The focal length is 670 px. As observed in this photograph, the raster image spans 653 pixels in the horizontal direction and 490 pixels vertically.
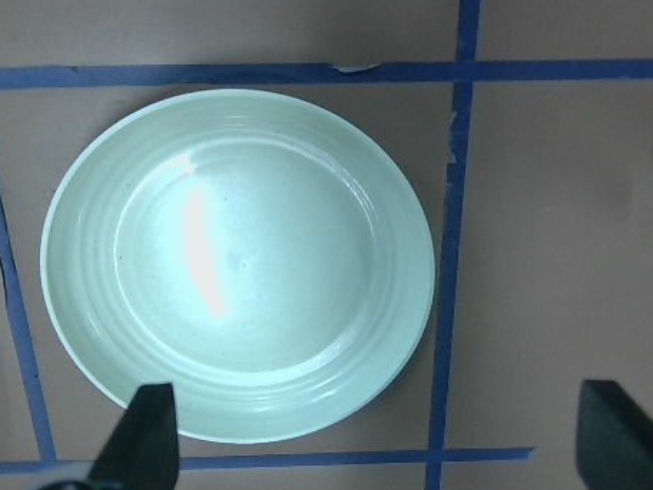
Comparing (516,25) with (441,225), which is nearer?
(516,25)

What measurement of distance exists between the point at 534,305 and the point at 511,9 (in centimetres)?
16.2

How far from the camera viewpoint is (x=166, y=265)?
35.3 cm

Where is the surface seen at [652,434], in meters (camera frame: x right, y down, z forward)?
(0.057, 0.033, 0.118)

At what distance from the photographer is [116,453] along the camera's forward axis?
11.4 centimetres

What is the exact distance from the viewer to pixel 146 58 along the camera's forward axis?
1.034ft

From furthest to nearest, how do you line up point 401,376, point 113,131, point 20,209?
point 401,376
point 20,209
point 113,131

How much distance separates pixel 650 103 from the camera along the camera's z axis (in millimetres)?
333

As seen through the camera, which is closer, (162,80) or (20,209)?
(162,80)

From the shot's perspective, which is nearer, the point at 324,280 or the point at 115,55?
the point at 115,55

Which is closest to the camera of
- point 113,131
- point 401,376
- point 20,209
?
point 113,131

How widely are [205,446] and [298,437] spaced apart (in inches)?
2.24

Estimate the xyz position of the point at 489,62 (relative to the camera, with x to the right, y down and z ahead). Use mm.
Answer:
(78, -88, 322)

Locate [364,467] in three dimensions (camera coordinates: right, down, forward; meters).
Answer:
(0.024, 0.139, 0.420)

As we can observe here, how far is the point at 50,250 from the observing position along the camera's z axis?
1.079 feet

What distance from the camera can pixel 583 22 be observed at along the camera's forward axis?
0.32 m

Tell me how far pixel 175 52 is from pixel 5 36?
7.9 cm

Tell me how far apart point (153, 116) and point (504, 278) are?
8.03 inches

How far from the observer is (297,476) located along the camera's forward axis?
16.59 inches

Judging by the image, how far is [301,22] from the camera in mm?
311

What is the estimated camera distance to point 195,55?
316 millimetres

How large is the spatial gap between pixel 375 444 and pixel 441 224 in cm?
14.9

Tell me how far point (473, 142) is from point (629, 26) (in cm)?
9.0
